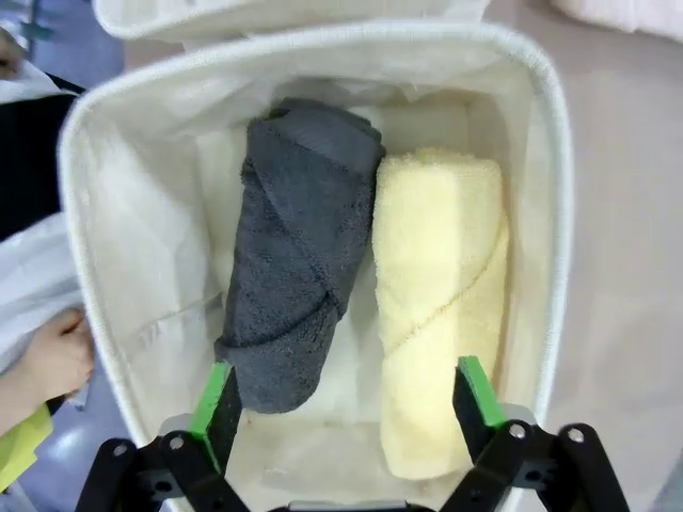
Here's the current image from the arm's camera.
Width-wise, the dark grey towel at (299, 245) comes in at 3 inches.
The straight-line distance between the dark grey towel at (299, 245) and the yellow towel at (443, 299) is 3 inches.
